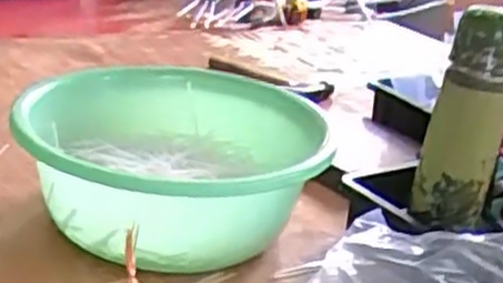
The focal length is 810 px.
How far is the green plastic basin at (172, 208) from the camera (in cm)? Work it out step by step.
Edge pixels: (16, 142), (333, 142)
True size: about 32.9 cm
Size in the image = 333 - 16 = 317 px
Distance = focal length * true size / size in the image = 810 * 32.9 / 317 = 84.1 cm
